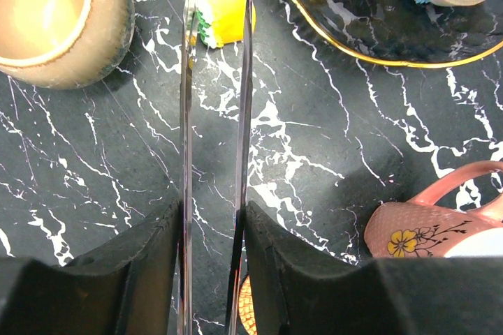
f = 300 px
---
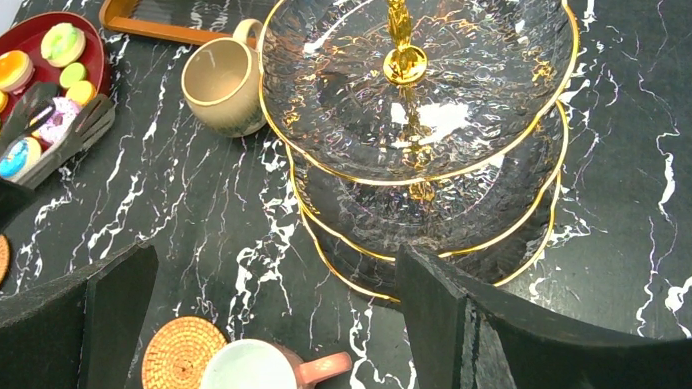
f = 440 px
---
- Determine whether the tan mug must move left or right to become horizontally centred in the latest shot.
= right
